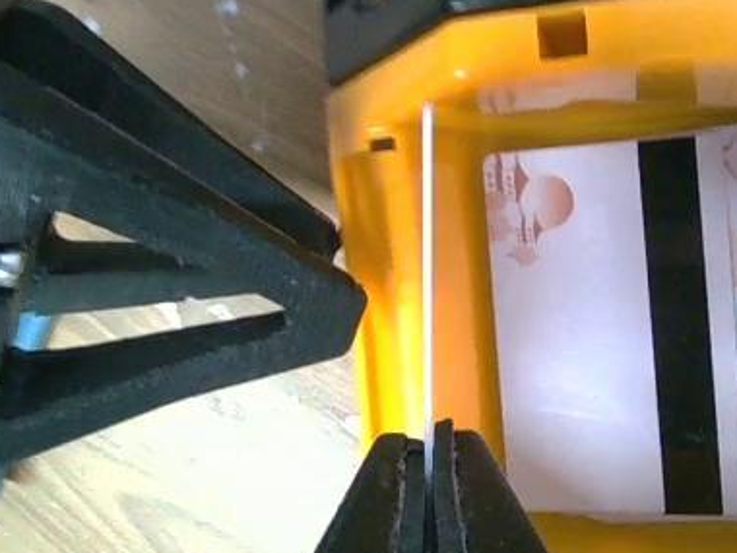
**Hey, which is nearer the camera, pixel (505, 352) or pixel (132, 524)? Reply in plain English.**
Going with pixel (505, 352).

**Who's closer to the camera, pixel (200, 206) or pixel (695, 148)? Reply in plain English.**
Pixel (200, 206) is nearer the lens.

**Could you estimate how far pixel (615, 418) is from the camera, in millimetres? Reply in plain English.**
Approximately 175 millimeters.

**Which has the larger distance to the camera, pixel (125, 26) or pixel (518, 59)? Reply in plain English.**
Pixel (125, 26), I'd say.

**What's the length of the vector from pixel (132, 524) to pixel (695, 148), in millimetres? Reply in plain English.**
Estimated: 190 millimeters.

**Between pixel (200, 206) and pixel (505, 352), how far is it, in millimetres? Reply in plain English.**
88 millimeters

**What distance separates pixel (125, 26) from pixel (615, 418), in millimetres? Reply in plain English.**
Straight line: 172 millimeters.

